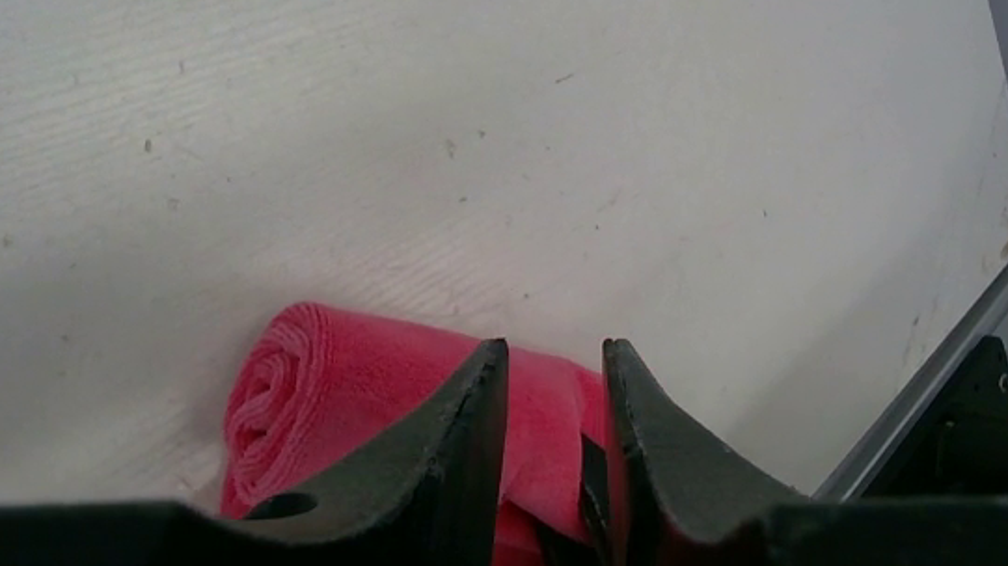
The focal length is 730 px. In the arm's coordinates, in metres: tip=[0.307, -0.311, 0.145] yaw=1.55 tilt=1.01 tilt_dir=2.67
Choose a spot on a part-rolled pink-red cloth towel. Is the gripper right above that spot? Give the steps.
Part-rolled pink-red cloth towel: pixel (330, 375)
Spot straight below the gripper: (378, 310)
Error right in the picture: about -0.022 m
Error up in the picture: about -0.015 m
Picture right, in the arm's axes = (cos(yaw), sin(yaw)) = (cos(1.55), sin(1.55)) = (0.021, 1.000)
Picture up, in the arm's axes = (-sin(yaw), cos(yaw)) = (-1.000, 0.021)
Move = error right * picture right + error up * picture up = -0.022 * (0.021, 1.000) + (-0.015) * (-1.000, 0.021) = (0.015, -0.022) m
Goal = tip + move = (0.307, -0.311) + (0.015, -0.022) = (0.322, -0.333) m
Distance to move = sqrt(0.015^2 + (-0.022)^2) = 0.027 m
Lined up (within 0.02 m)? 0.027 >= 0.02, so no
